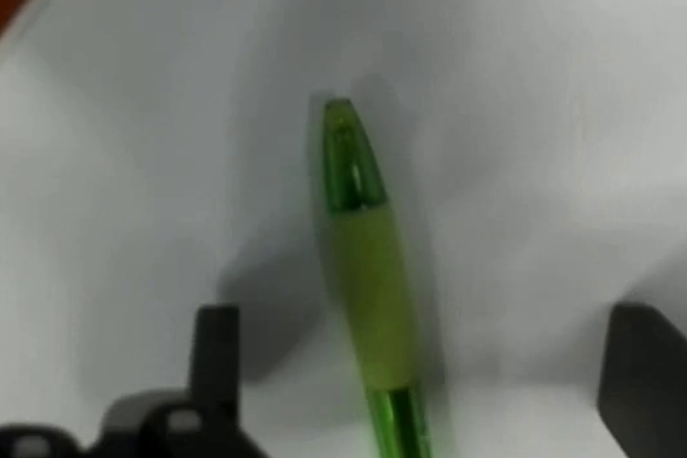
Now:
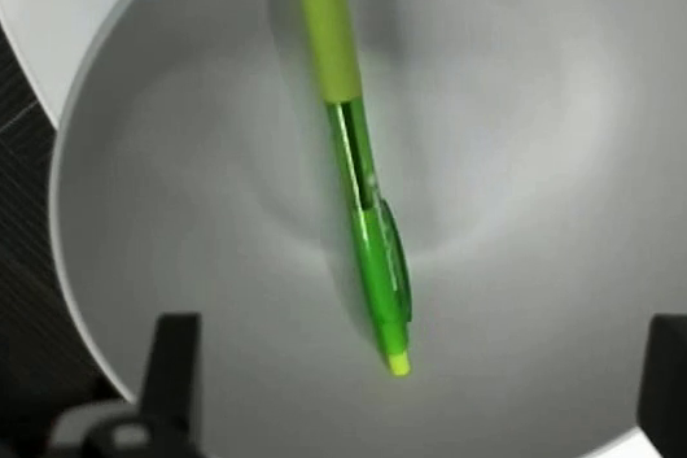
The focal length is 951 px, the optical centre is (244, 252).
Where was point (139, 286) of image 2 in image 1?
out of view
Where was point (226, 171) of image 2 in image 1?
out of view
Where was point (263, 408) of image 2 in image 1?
out of view
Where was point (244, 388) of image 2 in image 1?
out of view
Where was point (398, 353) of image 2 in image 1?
out of view
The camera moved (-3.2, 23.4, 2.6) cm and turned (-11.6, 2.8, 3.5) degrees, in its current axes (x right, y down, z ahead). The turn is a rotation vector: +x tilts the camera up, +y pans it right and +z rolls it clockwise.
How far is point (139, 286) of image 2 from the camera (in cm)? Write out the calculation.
In image 1: out of view, so can't triangulate
Estimated depth ≈ 24.0 cm
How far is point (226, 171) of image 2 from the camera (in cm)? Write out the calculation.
In image 1: out of view, so can't triangulate
Estimated depth ≈ 26.0 cm
